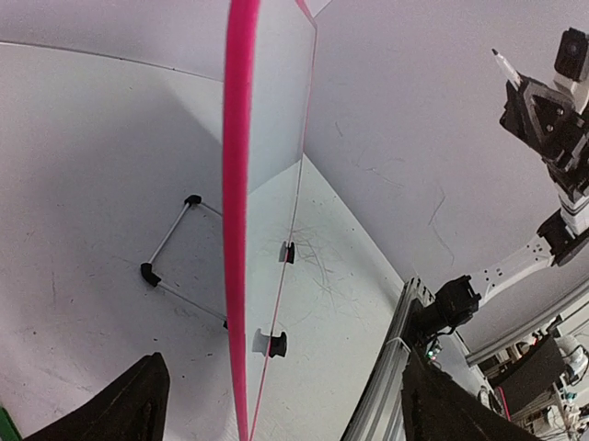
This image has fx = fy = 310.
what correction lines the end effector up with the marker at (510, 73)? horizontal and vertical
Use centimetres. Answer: Right by 18.1 cm, then up by 10.9 cm.
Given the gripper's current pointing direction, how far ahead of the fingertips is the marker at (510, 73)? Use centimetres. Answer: 16.1 cm.
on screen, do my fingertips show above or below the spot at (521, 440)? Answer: Above.
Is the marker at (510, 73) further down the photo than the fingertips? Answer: No.
